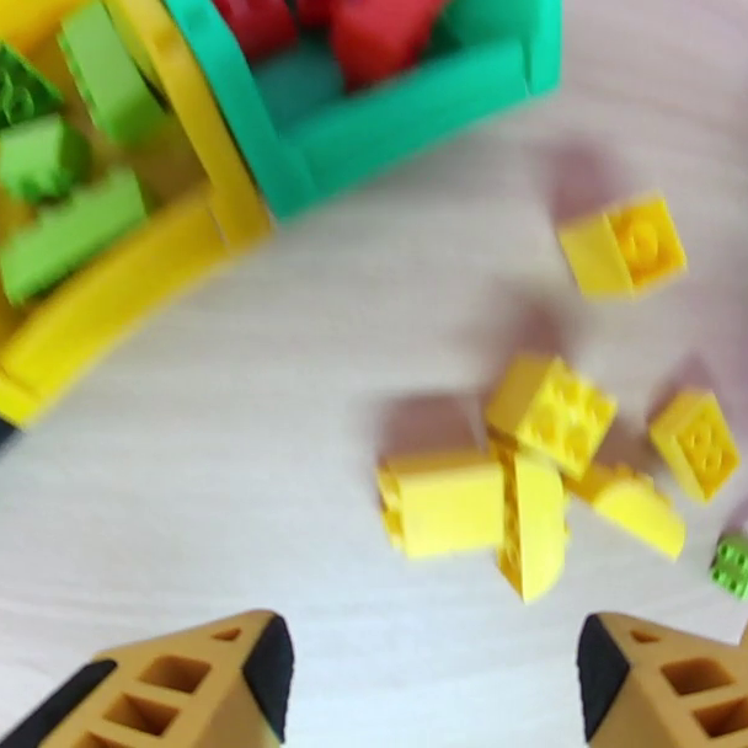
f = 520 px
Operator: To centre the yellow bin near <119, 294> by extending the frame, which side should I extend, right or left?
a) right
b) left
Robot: b
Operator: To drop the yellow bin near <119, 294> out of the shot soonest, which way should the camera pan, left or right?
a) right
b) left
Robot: a
